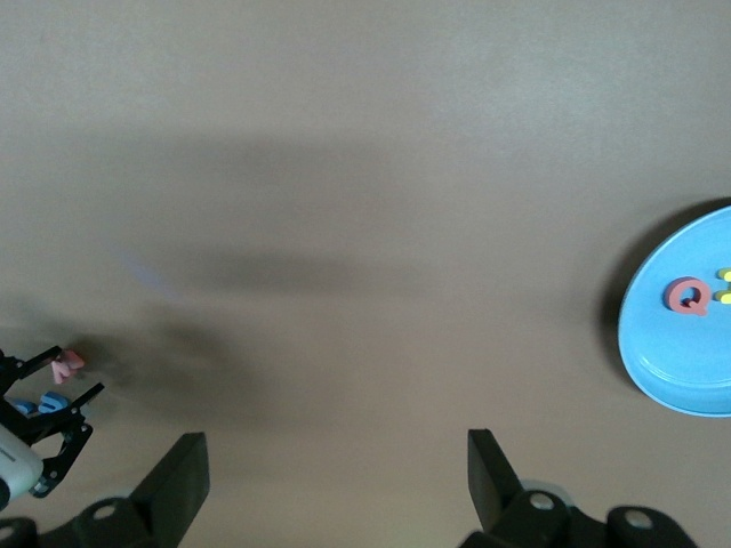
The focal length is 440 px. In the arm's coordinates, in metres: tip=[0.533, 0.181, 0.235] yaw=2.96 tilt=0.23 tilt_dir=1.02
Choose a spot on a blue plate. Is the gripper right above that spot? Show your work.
Blue plate: pixel (676, 314)
Going straight down, the gripper lands at: (375, 255)
Gap right in the image ≈ 0.264 m
Gap up in the image ≈ -0.050 m
Image right, in the arm's axes = (cos(yaw), sin(yaw)) = (cos(2.96), sin(2.96)) = (-0.984, 0.181)
Image up, in the arm's axes = (-sin(yaw), cos(yaw)) = (-0.181, -0.984)
Move = gap right × image right + gap up × image up = 0.264 × (-0.984, 0.181) + (-0.050) × (-0.181, -0.984) = (-0.251, 0.097) m
Goal = tip + move = (0.533, 0.181) + (-0.251, 0.097) = (0.282, 0.278) m
Length of the move = √((-0.251)² + 0.097²) = 0.269 m
Lined up (within 0.02 m)? 0.269 ≥ 0.02, so no
